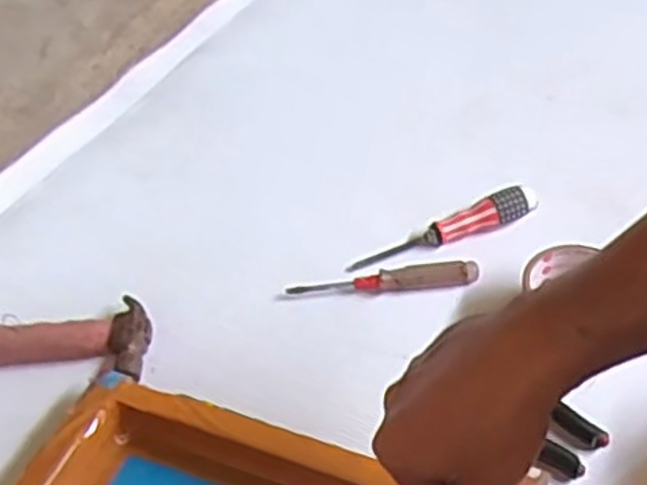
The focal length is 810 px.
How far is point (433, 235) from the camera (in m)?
0.743
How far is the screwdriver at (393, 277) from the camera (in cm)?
72.1
